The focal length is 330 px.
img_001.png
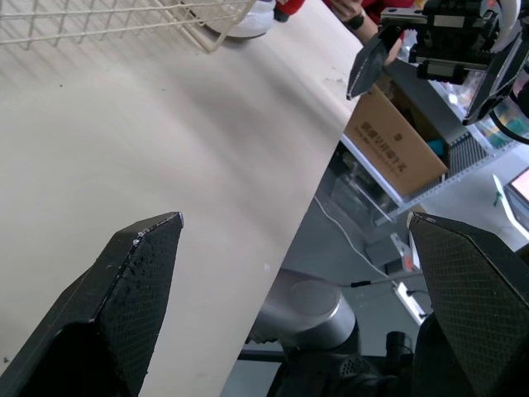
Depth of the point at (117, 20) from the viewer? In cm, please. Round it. About 21 cm.
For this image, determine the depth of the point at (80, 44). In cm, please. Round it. About 18 cm.
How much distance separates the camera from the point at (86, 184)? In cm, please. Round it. About 14 cm.
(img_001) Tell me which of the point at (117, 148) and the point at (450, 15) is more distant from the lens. The point at (450, 15).
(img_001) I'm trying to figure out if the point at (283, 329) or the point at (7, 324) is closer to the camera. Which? The point at (7, 324).
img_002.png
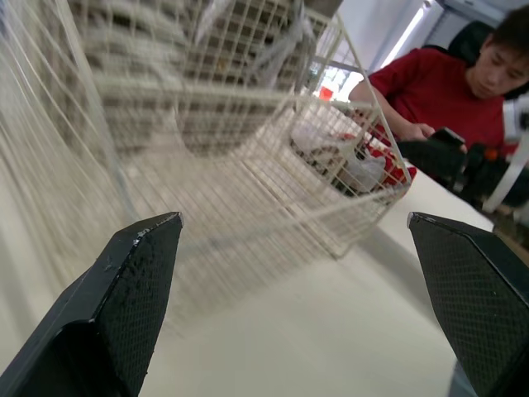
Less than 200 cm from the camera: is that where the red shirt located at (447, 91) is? Yes.
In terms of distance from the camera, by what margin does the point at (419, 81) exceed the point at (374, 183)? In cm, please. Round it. About 68 cm.
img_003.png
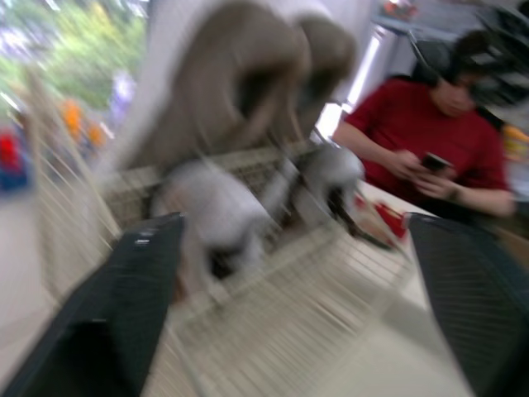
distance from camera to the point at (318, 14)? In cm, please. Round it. About 26 cm.
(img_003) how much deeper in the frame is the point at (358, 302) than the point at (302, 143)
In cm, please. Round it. About 12 cm.
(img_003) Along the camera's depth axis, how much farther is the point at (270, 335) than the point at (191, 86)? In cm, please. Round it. About 13 cm.
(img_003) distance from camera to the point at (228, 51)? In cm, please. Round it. About 20 cm.
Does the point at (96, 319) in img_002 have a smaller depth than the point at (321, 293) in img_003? Yes.
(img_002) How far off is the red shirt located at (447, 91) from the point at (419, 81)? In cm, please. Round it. About 10 cm.
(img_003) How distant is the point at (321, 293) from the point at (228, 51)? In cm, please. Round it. About 30 cm.
